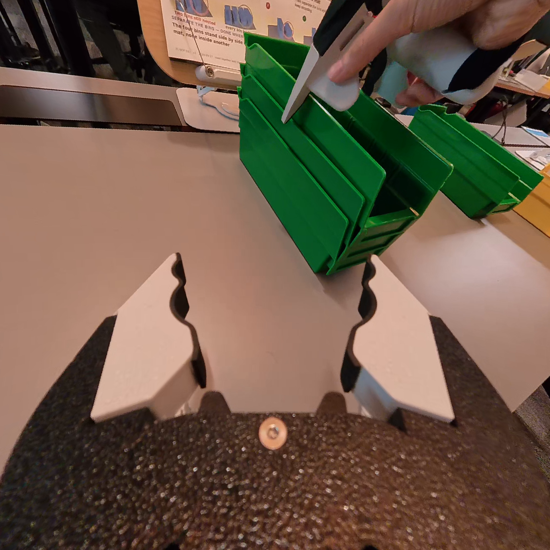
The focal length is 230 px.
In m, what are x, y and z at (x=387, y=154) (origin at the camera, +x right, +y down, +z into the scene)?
(0.129, -0.139, 0.266)

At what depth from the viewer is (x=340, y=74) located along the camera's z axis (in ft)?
0.633

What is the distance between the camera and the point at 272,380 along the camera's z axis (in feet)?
0.734

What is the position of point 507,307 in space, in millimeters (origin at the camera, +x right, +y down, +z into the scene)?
(372, 52, 370)

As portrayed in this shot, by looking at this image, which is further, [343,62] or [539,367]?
[539,367]

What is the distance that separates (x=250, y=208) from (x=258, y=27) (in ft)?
0.867

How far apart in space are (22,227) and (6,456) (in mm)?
213

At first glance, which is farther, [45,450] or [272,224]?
[272,224]

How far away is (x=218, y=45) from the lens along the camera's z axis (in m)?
0.327

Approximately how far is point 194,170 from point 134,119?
0.518ft

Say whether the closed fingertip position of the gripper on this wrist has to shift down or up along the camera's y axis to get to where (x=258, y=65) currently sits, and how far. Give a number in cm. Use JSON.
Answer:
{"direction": "up", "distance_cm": 24.2}

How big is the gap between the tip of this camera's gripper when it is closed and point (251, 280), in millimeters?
132

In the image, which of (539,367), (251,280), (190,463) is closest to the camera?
(190,463)

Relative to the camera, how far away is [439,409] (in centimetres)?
5.8

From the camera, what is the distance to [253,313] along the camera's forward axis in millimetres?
257

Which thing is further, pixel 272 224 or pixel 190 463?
pixel 272 224

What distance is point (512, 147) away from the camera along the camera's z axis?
0.934m

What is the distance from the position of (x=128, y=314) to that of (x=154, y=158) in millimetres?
361

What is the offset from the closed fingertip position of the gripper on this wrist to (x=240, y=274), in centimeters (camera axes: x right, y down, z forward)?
(-4.2, 1.4, 12.9)

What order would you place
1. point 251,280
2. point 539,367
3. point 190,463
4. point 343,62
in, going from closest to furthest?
point 190,463 → point 343,62 → point 251,280 → point 539,367

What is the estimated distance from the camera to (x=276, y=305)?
27.0 centimetres

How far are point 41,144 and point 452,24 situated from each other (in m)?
0.471

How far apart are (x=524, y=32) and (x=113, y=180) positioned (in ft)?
1.358

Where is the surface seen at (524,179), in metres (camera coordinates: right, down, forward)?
(0.519, -0.198, 0.480)

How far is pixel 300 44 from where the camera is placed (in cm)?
32.1

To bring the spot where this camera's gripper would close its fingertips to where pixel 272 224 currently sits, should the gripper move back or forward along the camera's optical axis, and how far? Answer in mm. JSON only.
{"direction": "forward", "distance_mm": 191}

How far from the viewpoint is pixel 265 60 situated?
26.7 cm
